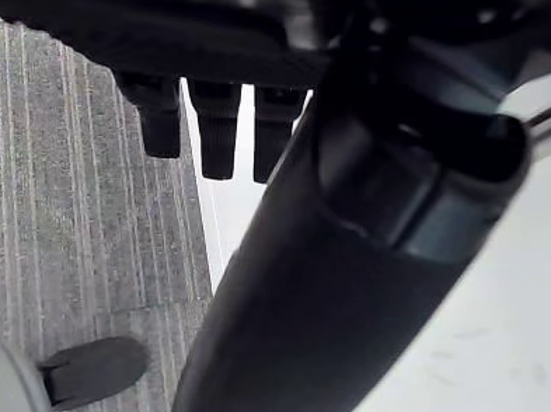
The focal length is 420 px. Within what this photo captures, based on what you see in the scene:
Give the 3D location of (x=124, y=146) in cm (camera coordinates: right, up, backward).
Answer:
(-23.8, 9.5, -67.9)

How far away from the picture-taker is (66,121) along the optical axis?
664 mm

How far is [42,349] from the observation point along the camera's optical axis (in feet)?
1.895

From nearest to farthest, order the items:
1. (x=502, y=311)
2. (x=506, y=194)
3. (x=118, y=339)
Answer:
(x=506, y=194) < (x=502, y=311) < (x=118, y=339)

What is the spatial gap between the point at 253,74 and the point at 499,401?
12.2cm

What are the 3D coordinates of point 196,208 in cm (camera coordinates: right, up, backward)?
(-12.5, -0.2, -68.5)

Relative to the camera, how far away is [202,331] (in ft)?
0.246

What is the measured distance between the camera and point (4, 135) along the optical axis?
63.5cm

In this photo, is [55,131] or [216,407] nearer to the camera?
[216,407]

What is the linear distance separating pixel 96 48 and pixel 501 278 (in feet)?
0.377

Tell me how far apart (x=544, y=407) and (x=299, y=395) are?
86mm

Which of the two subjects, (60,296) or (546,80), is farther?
(60,296)

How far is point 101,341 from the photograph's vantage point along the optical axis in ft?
1.947

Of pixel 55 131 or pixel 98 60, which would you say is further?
pixel 55 131

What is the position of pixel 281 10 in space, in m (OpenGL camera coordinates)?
(0.001, 0.024, -0.050)

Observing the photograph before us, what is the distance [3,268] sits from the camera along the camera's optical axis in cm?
59.1

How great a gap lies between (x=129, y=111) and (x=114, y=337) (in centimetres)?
34.6

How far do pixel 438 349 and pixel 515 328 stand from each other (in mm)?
40

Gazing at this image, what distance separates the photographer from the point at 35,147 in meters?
0.642

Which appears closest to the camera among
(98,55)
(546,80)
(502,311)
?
(98,55)

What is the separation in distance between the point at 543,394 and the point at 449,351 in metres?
0.036

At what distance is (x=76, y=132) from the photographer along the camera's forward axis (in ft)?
2.179

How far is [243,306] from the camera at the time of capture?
0.201 ft
